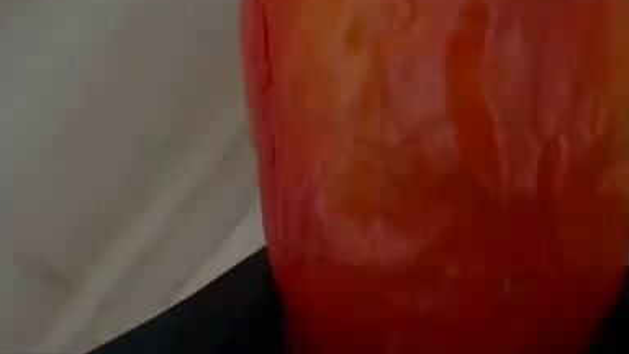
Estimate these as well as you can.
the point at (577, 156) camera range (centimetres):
6.1
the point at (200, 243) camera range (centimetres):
17.7
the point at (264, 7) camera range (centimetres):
7.2
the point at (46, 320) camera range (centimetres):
18.3
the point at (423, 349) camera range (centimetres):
6.8
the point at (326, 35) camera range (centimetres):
6.4
